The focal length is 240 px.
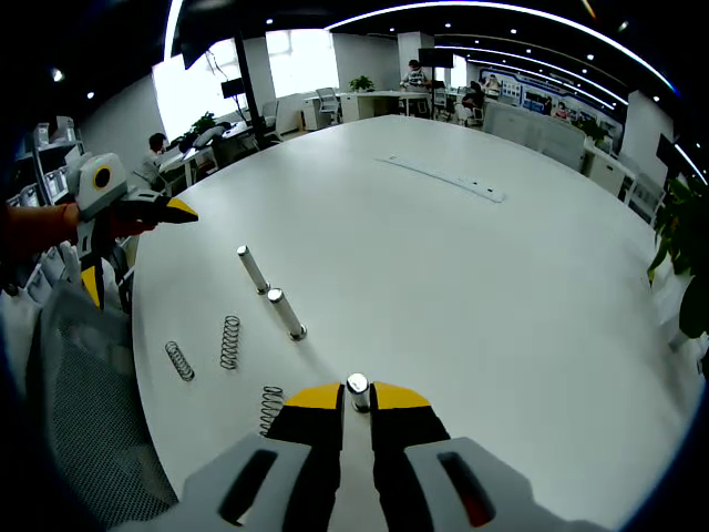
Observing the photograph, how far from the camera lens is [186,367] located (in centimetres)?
17.7

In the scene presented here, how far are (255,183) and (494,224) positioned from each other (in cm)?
48.8

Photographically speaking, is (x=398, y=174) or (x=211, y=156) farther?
(x=211, y=156)

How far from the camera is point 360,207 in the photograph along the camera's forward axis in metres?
0.341

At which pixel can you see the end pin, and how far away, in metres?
(357, 385), 0.113 metres

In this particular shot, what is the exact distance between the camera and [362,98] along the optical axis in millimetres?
2957

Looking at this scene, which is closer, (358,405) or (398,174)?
(358,405)

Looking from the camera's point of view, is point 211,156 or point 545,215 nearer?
point 545,215

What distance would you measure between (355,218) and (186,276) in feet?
0.862

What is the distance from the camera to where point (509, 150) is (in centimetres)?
57.1

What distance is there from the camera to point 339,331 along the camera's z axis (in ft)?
0.665

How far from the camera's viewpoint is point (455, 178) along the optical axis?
396mm

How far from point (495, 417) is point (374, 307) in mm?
147

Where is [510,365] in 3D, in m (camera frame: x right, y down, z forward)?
(0.131, 0.078, 0.160)

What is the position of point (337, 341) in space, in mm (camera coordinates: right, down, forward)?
(-18, 58, 196)

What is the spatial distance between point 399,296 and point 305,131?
200.75 inches

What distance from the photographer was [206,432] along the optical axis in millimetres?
135

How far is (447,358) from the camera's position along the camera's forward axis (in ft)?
0.574
